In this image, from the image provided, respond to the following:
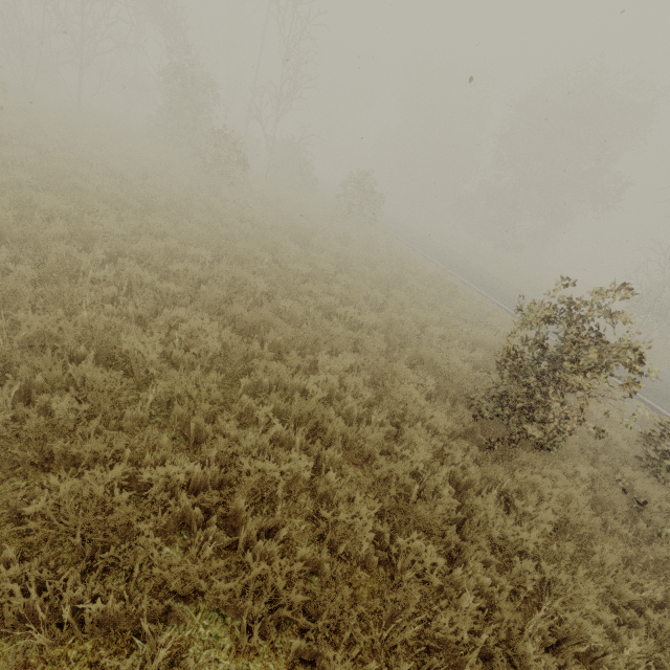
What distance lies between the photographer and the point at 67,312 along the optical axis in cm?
496

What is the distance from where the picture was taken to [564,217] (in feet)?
96.8

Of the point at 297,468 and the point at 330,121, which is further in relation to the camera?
the point at 330,121

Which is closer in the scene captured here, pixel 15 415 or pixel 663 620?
pixel 15 415

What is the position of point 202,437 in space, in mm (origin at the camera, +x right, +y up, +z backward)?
(-1624, -1252, -4109)

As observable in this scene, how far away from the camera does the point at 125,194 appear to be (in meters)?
9.77

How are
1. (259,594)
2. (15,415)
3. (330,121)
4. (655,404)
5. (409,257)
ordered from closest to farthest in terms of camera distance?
(259,594) → (15,415) → (655,404) → (409,257) → (330,121)

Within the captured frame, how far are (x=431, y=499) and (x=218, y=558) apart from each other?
9.30 ft

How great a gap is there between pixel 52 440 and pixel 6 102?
19.8 metres

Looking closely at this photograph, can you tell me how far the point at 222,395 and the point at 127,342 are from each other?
1.44m

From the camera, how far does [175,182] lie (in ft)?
41.9

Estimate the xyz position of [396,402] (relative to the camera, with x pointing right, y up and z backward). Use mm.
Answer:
(1013, -1116, -5539)

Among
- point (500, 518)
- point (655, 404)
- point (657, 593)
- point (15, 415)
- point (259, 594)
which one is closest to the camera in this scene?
point (259, 594)

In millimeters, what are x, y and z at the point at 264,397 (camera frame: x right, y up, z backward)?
(-1027, -905, -4867)

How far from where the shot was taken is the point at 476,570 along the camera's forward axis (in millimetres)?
3684

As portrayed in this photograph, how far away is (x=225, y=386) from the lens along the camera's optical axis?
513cm

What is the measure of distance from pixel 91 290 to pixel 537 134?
110 feet

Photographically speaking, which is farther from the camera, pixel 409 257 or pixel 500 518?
pixel 409 257

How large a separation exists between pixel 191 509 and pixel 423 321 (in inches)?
302

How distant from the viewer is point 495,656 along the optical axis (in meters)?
3.08

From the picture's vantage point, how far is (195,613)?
2.75 metres
